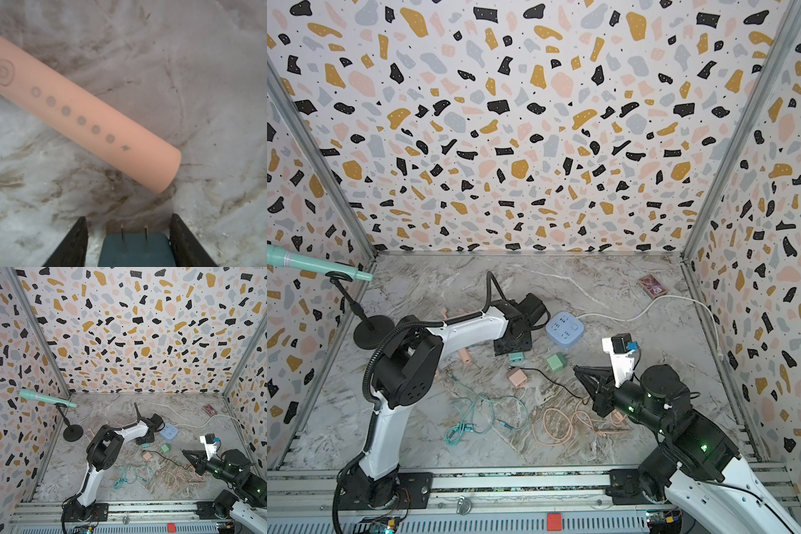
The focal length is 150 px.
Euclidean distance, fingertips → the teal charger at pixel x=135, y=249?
1.6 cm.
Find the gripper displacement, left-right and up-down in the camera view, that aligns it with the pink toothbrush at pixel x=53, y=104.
Correction is 3.3 cm to the left and 7.1 cm up.
